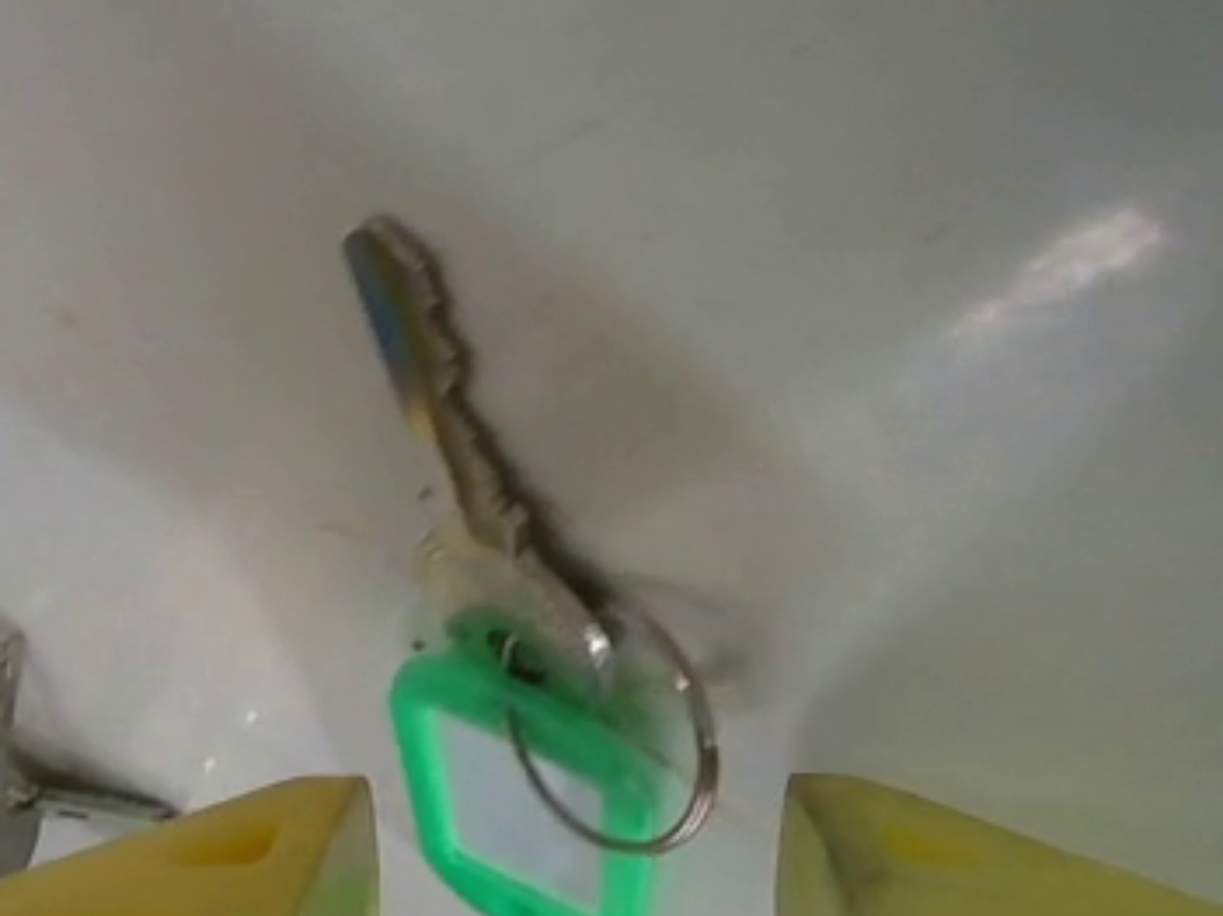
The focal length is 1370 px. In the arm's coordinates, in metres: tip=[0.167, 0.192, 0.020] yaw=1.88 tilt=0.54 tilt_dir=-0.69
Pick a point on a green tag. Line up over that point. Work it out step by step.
Green tag: pixel (440, 687)
Spot straight below the gripper: (619, 772)
Offset right in the picture ≈ -0.014 m
Offset up in the picture ≈ 0.001 m
Picture right, in the arm's axes = (cos(yaw), sin(yaw)) = (cos(1.88), sin(1.88)) = (-0.304, 0.953)
Picture up, in the arm's axes = (-sin(yaw), cos(yaw)) = (-0.953, -0.304)
Move = offset right · picture right + offset up · picture up = -0.014 · (-0.304, 0.953) + 0.001 · (-0.953, -0.304) = (0.003, -0.014) m
Goal = tip + move = (0.167, 0.192) + (0.003, -0.014) = (0.170, 0.178) m
Distance to move = √(0.003² + (-0.014)²) = 0.014 m
Lined up before the move (within 0.02 m)? 0.014 < 0.02, so yes
